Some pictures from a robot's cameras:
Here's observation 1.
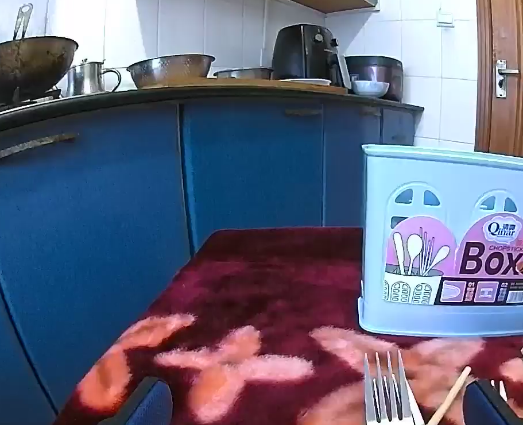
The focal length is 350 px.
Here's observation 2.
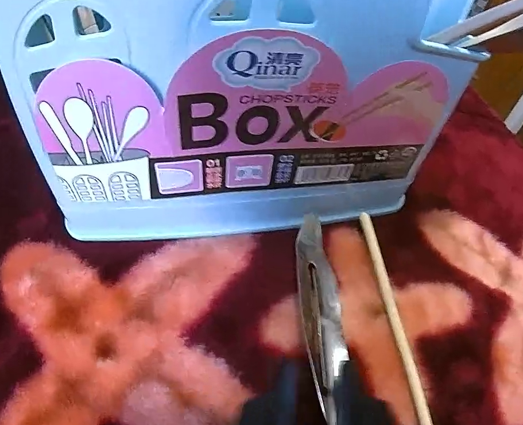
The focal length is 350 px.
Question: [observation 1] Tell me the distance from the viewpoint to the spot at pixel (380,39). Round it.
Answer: roughly 61 in

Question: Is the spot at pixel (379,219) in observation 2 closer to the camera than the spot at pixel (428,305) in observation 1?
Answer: yes

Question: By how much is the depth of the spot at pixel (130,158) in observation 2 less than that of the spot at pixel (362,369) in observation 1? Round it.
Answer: 3 in

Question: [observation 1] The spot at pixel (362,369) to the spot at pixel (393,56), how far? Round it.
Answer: roughly 66 in

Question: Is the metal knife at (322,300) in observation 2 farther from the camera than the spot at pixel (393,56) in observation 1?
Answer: no

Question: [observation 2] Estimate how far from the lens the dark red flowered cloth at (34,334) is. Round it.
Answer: roughly 5 in

